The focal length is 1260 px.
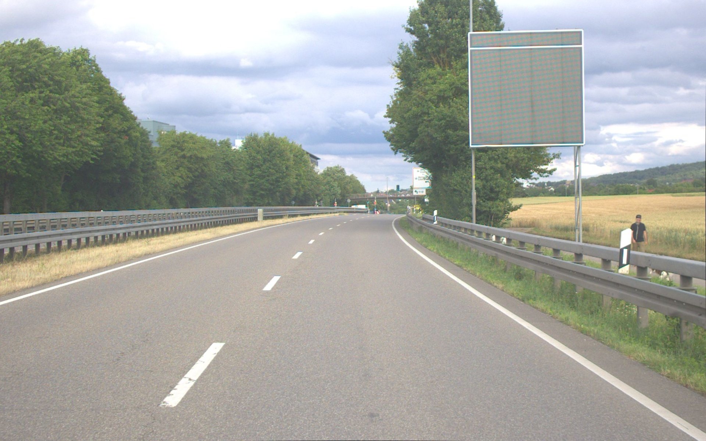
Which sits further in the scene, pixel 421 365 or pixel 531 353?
pixel 531 353

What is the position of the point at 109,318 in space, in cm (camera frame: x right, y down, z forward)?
(-303, 128, 1584)

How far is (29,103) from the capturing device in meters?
70.5

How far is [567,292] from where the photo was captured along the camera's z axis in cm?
1948

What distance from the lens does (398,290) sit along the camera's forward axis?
21329mm

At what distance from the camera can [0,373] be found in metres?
10.8

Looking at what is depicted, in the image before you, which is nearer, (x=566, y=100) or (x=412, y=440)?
(x=412, y=440)

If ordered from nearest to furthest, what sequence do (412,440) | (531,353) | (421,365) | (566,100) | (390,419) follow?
(412,440)
(390,419)
(421,365)
(531,353)
(566,100)

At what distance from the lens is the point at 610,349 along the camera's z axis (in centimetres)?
1299

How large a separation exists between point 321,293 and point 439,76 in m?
45.0

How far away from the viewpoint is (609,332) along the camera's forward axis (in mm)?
14290

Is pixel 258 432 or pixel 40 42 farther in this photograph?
pixel 40 42

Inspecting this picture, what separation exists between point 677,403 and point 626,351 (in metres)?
3.60

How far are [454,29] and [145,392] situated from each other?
57.1 metres

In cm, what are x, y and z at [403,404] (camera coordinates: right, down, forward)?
(39, 140, 943)

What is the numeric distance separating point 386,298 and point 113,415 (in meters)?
11.1

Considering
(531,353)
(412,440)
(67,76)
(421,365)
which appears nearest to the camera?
(412,440)

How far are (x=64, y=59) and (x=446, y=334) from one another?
6479cm

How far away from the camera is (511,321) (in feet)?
52.3

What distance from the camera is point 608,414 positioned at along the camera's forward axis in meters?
9.05

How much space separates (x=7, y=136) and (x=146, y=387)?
6306 centimetres

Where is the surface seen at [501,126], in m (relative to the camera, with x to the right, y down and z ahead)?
(4.74, -2.82, 39.72)

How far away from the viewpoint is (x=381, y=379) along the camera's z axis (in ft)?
35.3
